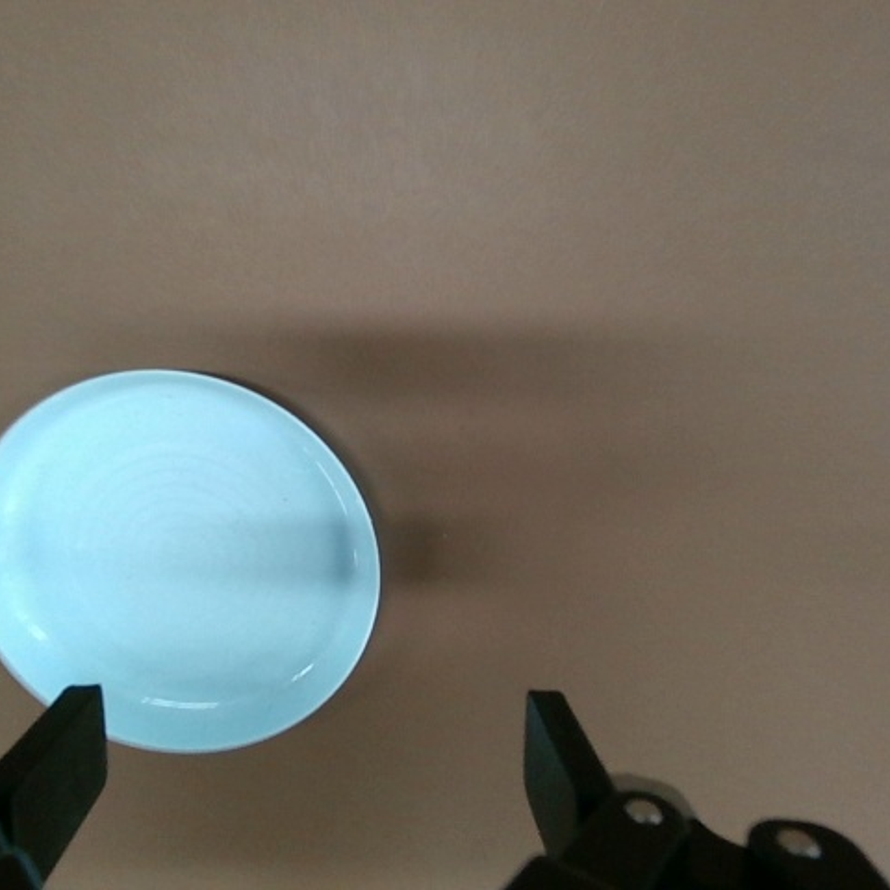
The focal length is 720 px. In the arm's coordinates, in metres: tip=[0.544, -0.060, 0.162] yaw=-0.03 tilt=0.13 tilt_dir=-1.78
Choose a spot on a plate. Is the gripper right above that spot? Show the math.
Plate: pixel (169, 542)
Spot straight below the gripper: (349, 496)
Error right in the image ≈ -0.084 m
Error up in the image ≈ -0.024 m
Image right, in the arm's axes = (cos(yaw), sin(yaw)) = (cos(-0.03), sin(-0.03)) = (1.000, -0.030)
Image up, in the arm's axes = (-sin(yaw), cos(yaw)) = (0.030, 1.000)
Move = error right × image right + error up × image up = -0.084 × (1.000, -0.030) + (-0.024) × (0.030, 1.000) = (-0.085, -0.021) m
Goal = tip + move = (0.544, -0.060) + (-0.085, -0.021) = (0.459, -0.081) m
Length of the move = √((-0.085)² + (-0.021)²) = 0.088 m
Lined up (within 0.02 m)? 0.088 ≥ 0.02, so no
